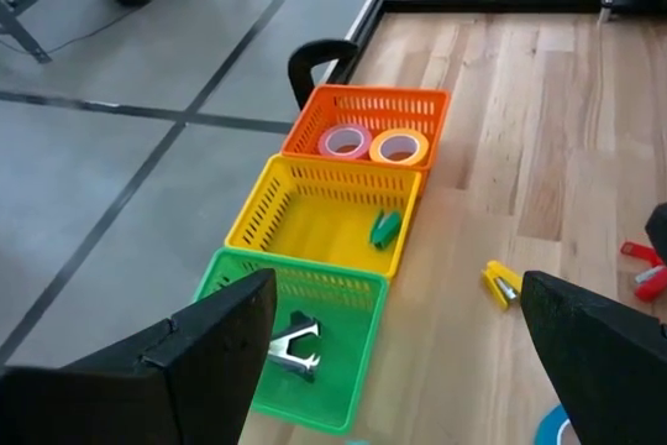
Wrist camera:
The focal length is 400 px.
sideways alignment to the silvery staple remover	left by 3.1 inches
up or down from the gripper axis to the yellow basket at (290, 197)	down
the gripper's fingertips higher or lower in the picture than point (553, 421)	higher
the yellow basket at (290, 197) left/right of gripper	left
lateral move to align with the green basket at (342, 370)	left by 1.1 inches
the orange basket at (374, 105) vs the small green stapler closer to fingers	the small green stapler
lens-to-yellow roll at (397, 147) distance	17.1 inches
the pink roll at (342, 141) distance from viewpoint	17.7 inches
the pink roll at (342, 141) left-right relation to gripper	left
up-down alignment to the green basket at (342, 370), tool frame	down by 6.4 inches
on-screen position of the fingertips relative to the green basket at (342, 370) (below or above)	above
